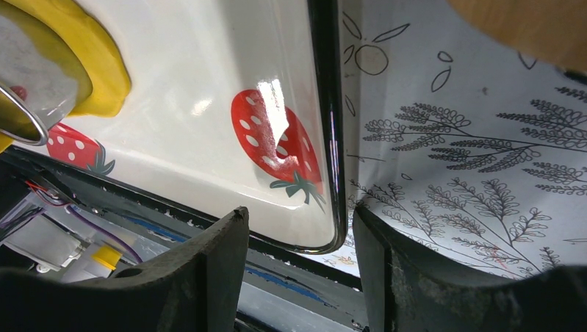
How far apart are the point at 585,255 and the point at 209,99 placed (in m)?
0.148

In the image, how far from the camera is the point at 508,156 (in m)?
0.090

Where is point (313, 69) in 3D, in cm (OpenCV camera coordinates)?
(0.5, -2.6, 8.5)

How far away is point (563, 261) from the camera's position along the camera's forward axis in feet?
0.371

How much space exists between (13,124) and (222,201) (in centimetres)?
10.3

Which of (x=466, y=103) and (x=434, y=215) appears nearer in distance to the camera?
(x=466, y=103)

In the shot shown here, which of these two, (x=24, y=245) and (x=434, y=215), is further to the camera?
(x=24, y=245)

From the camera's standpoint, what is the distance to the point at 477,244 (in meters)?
0.128

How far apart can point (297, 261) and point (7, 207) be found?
16.00 inches

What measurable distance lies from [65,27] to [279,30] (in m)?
0.090

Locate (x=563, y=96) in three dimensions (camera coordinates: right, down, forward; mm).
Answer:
(63, -16, 71)

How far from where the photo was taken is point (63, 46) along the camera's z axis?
0.130m

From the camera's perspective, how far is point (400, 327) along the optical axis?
0.078 metres

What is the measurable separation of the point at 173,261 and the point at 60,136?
219 mm

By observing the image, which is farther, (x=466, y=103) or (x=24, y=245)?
(x=24, y=245)

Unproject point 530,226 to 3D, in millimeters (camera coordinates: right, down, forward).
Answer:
(83, 21, 107)

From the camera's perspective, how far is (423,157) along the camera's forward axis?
0.105m

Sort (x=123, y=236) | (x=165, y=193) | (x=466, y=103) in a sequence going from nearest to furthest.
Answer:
(x=466, y=103)
(x=165, y=193)
(x=123, y=236)

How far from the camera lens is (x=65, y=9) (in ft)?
0.379

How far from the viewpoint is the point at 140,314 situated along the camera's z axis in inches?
2.06

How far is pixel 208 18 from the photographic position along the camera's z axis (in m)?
0.096

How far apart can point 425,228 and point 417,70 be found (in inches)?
3.11

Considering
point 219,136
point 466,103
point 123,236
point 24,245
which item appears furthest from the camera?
point 24,245
